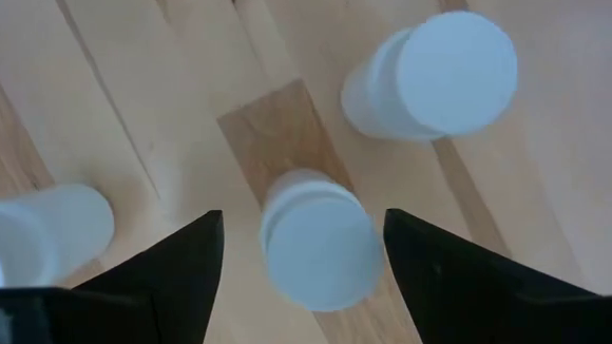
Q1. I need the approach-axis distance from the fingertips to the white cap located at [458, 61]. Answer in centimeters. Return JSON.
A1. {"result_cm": 0.5}

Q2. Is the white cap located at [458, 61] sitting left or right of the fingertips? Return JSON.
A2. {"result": "right"}

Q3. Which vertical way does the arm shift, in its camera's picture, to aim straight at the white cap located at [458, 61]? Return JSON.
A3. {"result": "up"}

